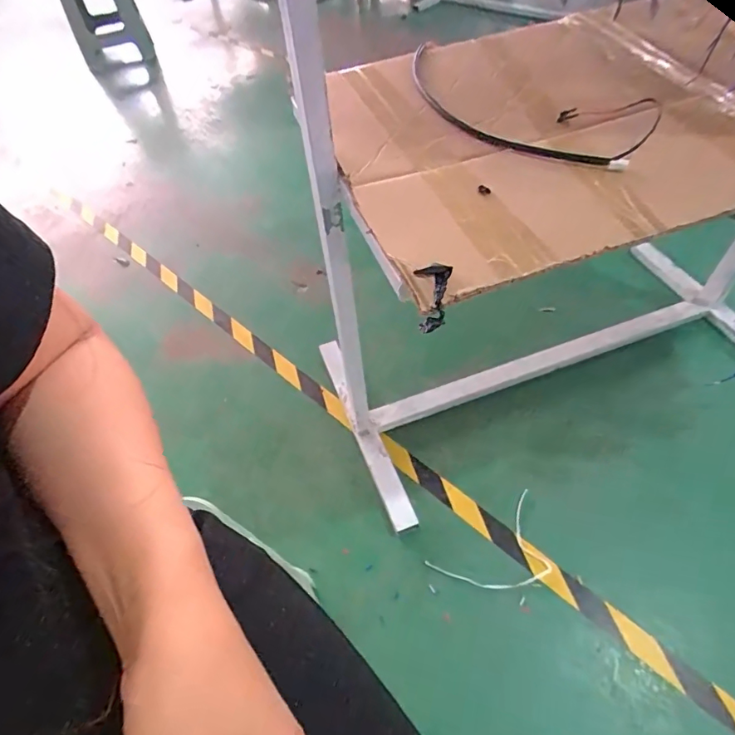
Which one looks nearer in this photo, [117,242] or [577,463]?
[577,463]

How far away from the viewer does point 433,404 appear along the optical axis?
40.91 inches

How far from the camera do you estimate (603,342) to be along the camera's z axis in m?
1.093

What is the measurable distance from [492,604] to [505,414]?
1.225 ft

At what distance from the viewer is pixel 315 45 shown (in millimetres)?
462

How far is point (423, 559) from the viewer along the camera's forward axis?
881 millimetres

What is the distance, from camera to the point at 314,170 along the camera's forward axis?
1.848ft

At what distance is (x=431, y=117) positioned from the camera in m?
0.617

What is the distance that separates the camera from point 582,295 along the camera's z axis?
116.9cm

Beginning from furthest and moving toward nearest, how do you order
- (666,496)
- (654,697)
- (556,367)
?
1. (556,367)
2. (666,496)
3. (654,697)

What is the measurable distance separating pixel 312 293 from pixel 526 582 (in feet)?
3.226

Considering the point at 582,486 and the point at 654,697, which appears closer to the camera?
the point at 654,697

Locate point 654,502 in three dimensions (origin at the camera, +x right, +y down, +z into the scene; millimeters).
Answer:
(554, 260, 929)

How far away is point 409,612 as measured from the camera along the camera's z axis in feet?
2.781

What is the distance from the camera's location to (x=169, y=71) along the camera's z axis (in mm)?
2097

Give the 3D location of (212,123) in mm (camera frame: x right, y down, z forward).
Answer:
(-597, -937, 1808)

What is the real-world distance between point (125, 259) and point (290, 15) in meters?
1.184

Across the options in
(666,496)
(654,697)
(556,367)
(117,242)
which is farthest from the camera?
(117,242)

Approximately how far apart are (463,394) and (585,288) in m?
0.428

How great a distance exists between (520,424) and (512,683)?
0.461 meters

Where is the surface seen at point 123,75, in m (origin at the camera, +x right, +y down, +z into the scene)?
(-1.085, -1.295, 2.087)

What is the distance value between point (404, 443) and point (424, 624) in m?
0.338
